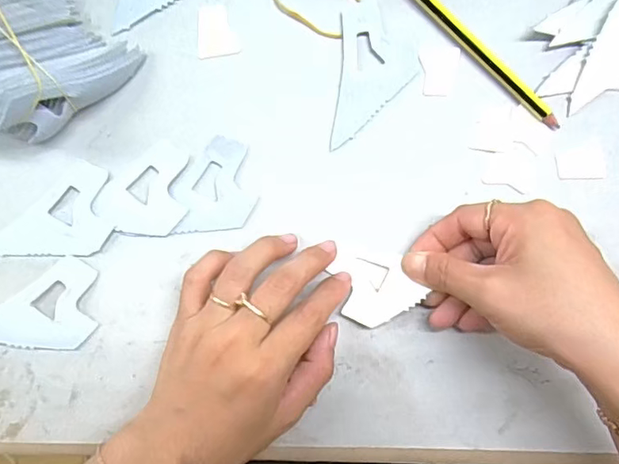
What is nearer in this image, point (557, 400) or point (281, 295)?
point (281, 295)

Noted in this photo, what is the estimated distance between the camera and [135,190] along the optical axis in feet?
1.001

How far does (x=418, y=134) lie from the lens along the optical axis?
314 millimetres

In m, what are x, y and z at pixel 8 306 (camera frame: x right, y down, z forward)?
(-0.174, 0.043, 0.303)

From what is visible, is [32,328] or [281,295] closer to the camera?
[281,295]

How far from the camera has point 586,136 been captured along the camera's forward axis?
0.314 meters

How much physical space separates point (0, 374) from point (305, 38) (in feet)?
0.881

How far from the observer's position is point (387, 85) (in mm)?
309

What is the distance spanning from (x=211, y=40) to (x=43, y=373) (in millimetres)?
221

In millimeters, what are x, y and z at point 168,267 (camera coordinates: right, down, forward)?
(-83, 21, 310)

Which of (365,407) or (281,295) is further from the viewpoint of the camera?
(365,407)

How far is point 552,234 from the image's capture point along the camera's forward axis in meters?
0.254

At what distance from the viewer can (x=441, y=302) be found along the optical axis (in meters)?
0.305

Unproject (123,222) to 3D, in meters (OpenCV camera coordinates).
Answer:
(-0.109, -0.005, 0.306)

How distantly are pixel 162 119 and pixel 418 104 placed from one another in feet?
0.493

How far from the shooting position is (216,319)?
275mm

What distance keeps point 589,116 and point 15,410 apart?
1.256ft

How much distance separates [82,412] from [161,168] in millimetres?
155

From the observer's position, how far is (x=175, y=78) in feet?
0.998

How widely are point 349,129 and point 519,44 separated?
0.111 meters

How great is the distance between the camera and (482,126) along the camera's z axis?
31.2cm
